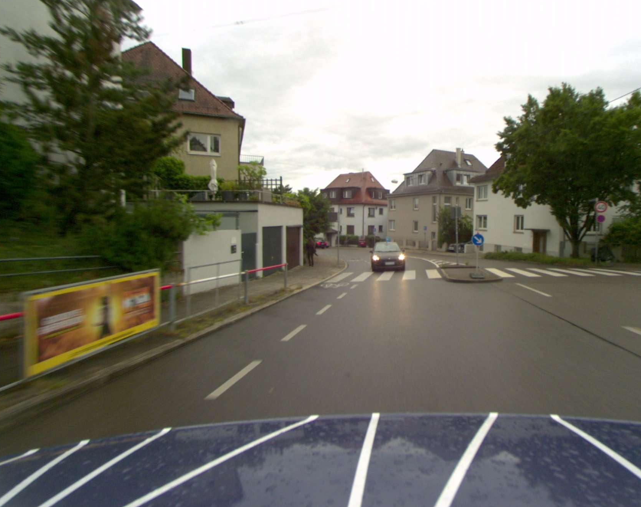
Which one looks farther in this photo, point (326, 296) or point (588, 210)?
point (588, 210)

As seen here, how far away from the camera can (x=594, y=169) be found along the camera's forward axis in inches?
668

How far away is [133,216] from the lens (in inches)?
308

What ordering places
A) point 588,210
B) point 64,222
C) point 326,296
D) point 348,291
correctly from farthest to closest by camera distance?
point 588,210, point 348,291, point 326,296, point 64,222

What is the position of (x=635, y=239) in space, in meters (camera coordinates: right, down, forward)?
(20.18, -0.82, 19.25)

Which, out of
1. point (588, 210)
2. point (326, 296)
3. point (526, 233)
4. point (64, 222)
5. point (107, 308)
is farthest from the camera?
point (526, 233)

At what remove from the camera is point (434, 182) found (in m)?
41.8

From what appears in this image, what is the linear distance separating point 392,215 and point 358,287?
40.0m

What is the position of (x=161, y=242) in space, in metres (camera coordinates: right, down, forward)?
(-3.36, -0.27, 8.33)

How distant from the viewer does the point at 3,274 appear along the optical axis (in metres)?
6.25

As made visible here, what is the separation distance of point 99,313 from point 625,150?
21.2m

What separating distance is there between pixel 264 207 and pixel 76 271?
25.6 feet

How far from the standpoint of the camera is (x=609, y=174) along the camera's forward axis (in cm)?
1582

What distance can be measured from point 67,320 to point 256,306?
15.7ft

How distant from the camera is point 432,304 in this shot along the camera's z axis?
27.1 ft

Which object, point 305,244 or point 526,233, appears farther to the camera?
point 526,233

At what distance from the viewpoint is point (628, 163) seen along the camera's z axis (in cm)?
1534

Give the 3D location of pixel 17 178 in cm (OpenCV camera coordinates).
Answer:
(-485, -125, 657)

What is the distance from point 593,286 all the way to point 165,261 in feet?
38.5

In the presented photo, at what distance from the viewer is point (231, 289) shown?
1196cm

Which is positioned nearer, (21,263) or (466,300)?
(21,263)

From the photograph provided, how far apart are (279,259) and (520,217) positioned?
23.4 m

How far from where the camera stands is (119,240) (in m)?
7.53
